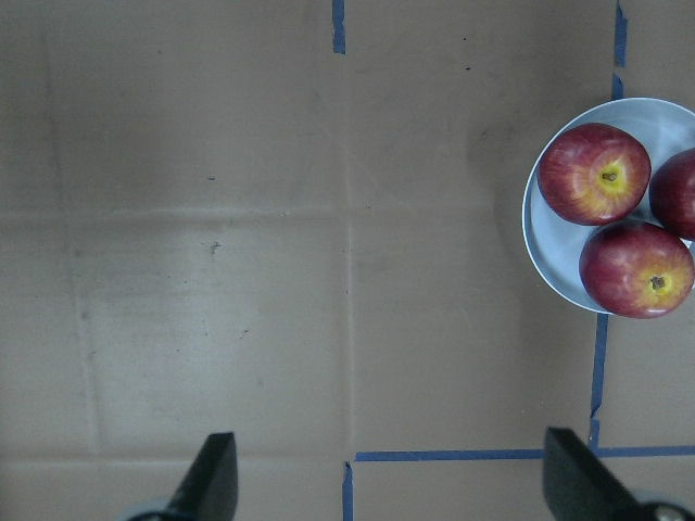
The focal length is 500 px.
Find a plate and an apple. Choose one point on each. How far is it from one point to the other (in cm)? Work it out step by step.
Plate: pixel (659, 124), depth ≈ 42.5 cm
Apple: pixel (594, 170), depth ≈ 37.0 cm
Gap across the image ≈ 9.6 cm
Depth gap = 42.5 - 37.0 = 5.5 cm
Total distance = √(gap across the image² + depth gap²) = √(9.6² + 5.5²) = 11.1 cm
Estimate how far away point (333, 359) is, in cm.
46.8
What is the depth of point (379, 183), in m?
0.44
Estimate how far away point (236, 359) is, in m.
0.47
